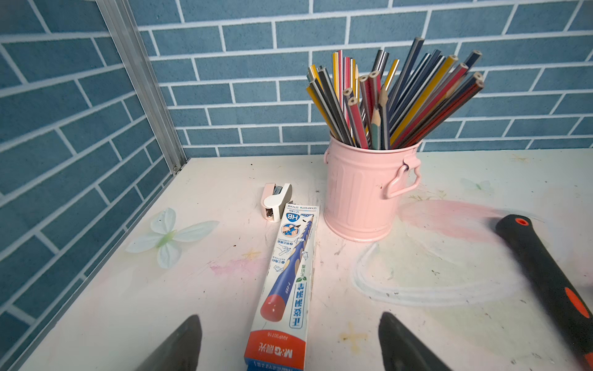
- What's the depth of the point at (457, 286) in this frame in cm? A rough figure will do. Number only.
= 21
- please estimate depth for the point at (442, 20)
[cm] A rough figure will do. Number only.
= 32
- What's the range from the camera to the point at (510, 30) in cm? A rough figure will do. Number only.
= 33
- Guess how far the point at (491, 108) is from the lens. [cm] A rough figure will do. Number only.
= 40
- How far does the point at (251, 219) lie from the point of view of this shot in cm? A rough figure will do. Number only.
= 30
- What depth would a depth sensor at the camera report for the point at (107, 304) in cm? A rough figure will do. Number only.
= 21
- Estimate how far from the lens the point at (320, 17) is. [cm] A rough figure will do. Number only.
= 31
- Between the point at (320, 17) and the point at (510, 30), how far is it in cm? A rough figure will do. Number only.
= 30
